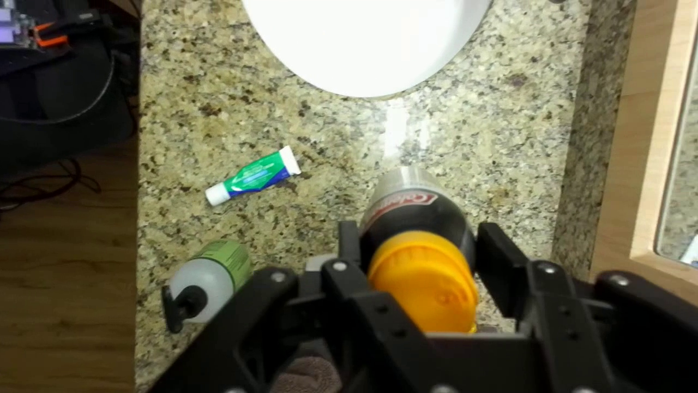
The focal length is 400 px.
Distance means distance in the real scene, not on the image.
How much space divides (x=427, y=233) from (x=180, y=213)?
0.450m

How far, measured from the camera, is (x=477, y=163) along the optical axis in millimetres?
512

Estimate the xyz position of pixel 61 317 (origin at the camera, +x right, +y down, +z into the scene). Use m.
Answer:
(-0.976, 0.404, 1.360)

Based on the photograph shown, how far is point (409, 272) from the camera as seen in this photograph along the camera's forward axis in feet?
0.406

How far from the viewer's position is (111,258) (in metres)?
1.342

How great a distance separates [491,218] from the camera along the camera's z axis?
20.58 inches

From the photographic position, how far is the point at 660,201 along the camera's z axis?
1.257 ft

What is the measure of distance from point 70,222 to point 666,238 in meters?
1.535

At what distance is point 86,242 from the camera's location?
1.328m

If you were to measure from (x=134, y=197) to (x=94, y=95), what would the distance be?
0.803 meters

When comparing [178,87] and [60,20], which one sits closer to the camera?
[178,87]

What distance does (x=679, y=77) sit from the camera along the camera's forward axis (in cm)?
36.5

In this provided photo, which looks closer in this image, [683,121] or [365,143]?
[683,121]

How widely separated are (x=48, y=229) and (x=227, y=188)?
3.875ft

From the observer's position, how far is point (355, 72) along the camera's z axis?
496mm

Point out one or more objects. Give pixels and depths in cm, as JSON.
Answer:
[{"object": "countertop", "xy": [349, 130], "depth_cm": 50.5}]

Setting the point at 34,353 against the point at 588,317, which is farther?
the point at 34,353

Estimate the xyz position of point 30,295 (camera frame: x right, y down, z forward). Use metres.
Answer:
(-1.067, 0.324, 1.343)
